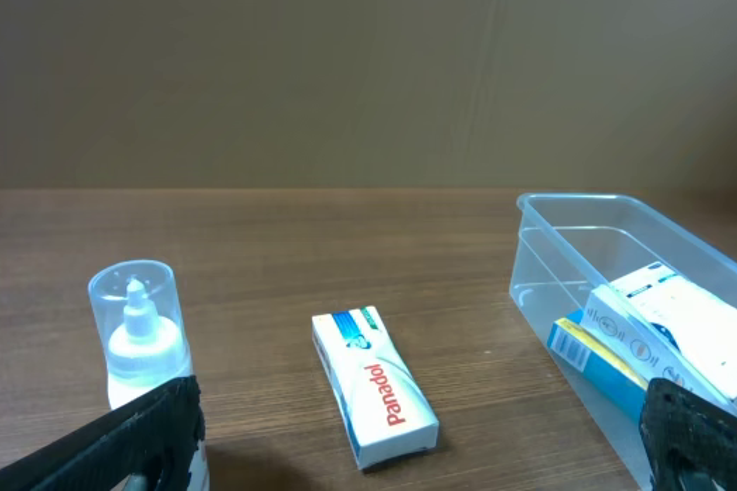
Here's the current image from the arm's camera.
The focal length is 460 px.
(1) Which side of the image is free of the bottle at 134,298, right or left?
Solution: right
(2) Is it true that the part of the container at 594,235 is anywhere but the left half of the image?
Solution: yes
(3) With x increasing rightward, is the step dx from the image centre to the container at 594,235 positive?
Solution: yes
